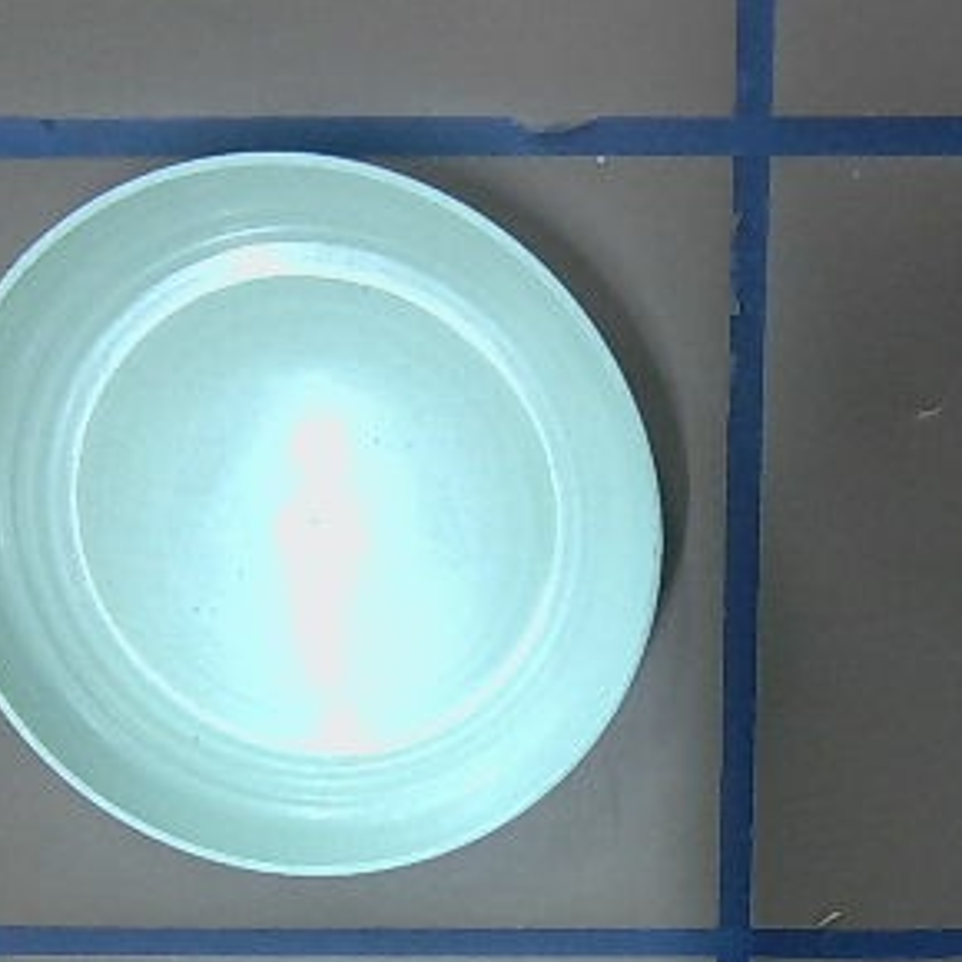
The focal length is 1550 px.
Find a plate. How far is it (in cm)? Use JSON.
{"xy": [296, 495], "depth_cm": 43.7}
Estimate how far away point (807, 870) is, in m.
0.48
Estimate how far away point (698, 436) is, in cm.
43.5
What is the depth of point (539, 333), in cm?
41.3
